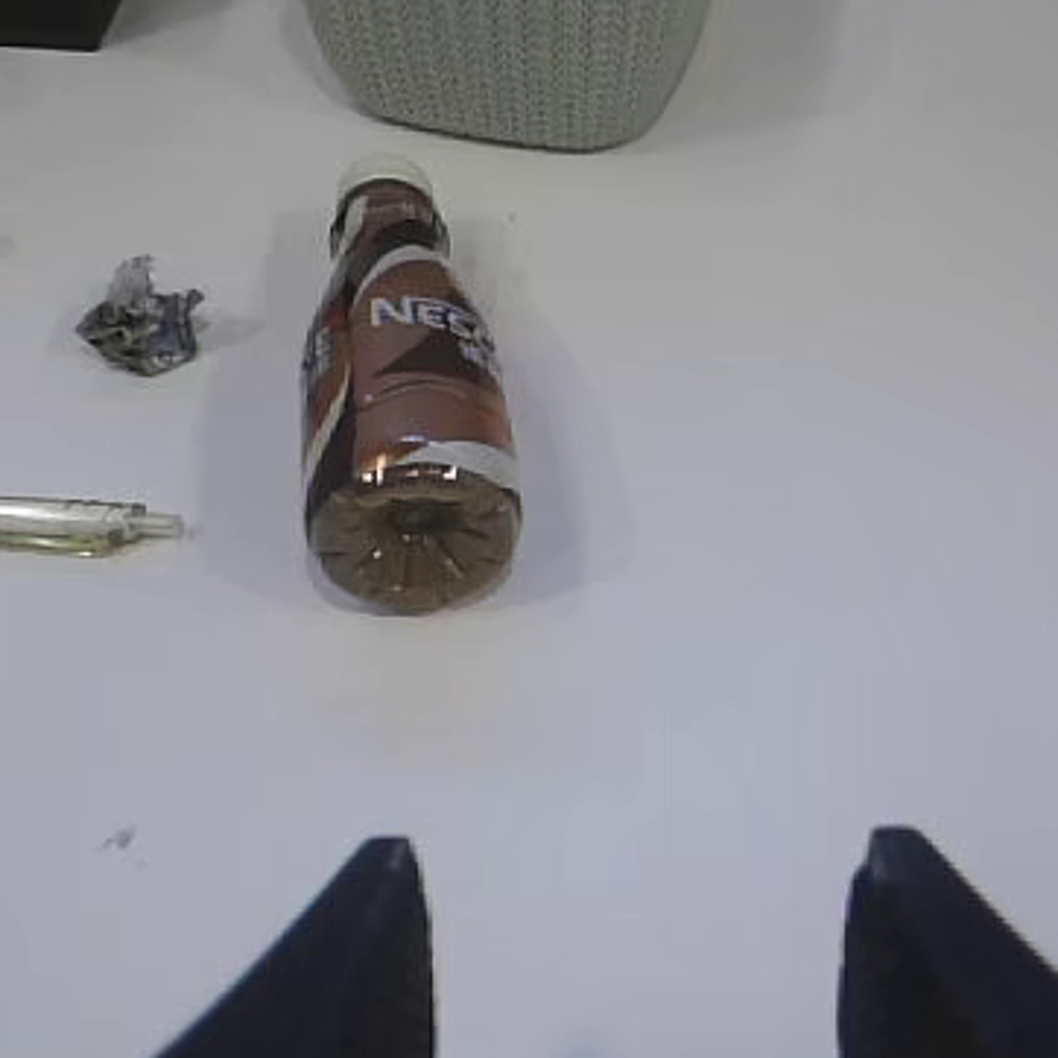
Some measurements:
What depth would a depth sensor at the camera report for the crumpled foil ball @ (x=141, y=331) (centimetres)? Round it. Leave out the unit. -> 45
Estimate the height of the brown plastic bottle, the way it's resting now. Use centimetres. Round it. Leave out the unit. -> 6
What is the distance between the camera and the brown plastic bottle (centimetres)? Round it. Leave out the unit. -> 37
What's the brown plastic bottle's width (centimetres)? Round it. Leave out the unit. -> 5
